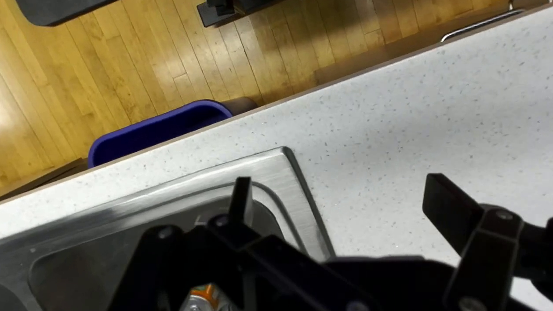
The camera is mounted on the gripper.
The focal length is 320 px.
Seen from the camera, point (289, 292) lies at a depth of eight centimetres.
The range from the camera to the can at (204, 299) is forty-four centimetres.
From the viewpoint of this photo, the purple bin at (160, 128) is seventy-eight centimetres away.
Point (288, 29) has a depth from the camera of one hundred twelve centimetres.
